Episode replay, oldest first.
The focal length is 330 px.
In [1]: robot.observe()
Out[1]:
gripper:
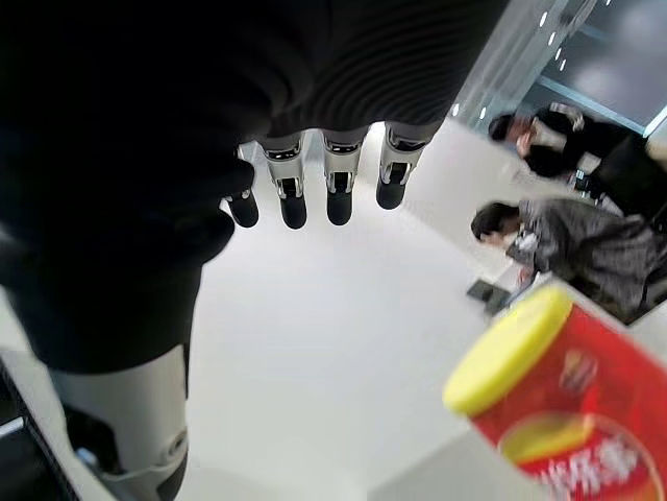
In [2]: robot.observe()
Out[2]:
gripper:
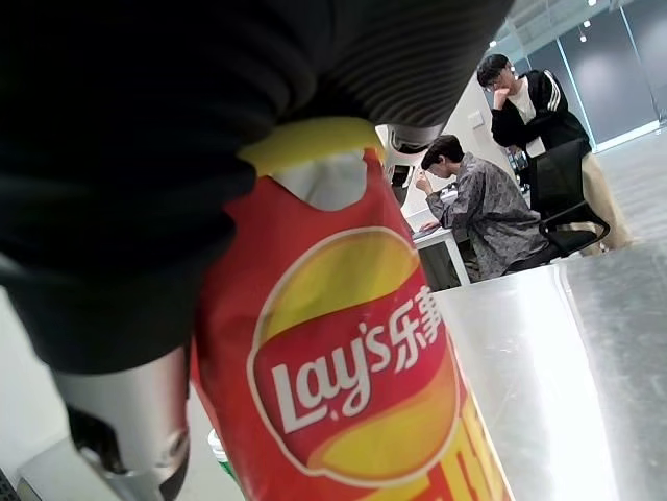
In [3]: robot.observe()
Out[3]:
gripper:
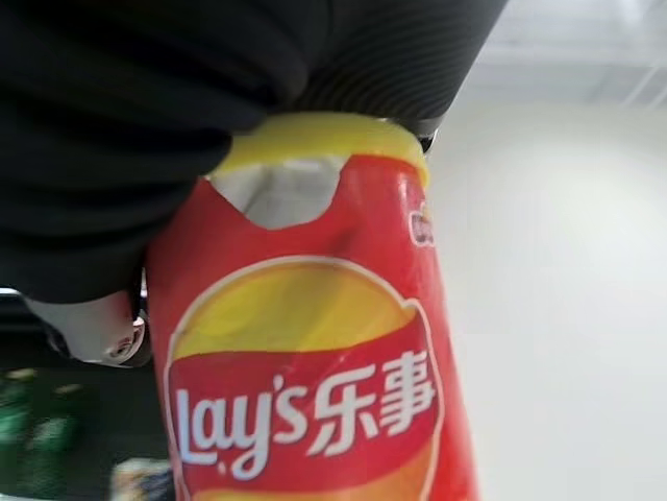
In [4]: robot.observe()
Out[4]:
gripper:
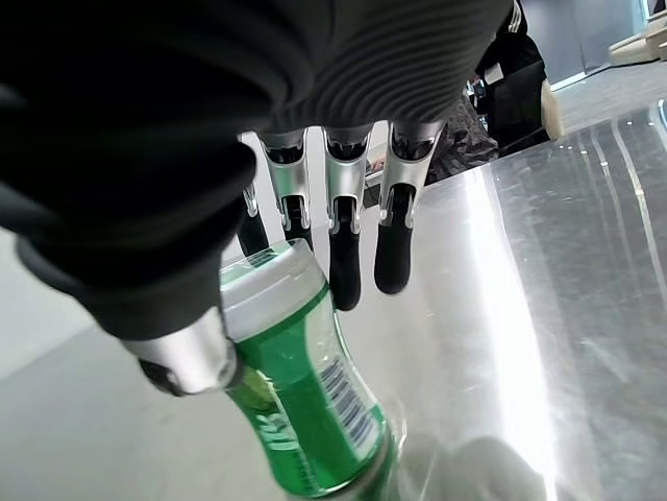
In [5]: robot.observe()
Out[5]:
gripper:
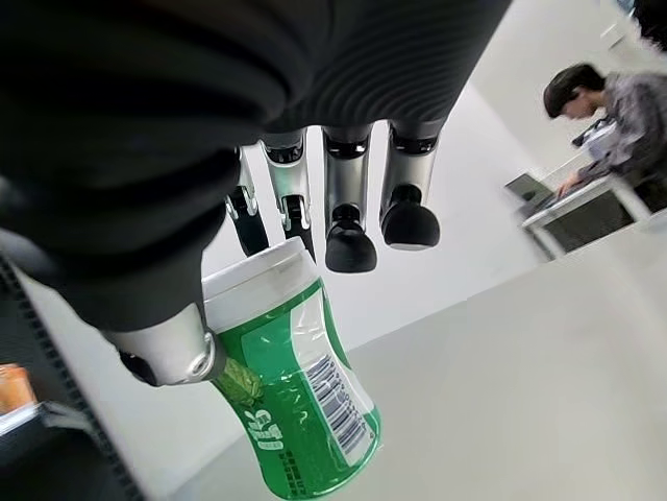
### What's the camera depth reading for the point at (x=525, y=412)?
about 22.5 centimeters

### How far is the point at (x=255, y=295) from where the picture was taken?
about 9.6 centimeters

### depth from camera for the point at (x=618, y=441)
about 16.0 centimeters

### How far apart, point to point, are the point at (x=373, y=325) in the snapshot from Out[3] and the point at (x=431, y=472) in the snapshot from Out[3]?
about 4.1 centimeters

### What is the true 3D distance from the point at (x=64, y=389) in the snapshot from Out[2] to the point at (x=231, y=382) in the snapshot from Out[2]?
about 3.4 centimeters

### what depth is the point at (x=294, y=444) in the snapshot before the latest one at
about 10.9 centimeters

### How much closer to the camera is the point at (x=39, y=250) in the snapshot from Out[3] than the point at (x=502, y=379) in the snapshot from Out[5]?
21.3 centimeters

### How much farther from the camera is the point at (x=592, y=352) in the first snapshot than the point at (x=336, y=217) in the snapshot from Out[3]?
6.5 centimeters

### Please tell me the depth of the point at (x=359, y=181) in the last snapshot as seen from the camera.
about 13.9 centimeters

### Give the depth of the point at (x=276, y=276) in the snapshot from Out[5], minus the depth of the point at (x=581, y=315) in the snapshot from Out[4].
-5.5 centimeters

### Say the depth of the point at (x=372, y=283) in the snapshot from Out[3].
about 7.4 centimeters

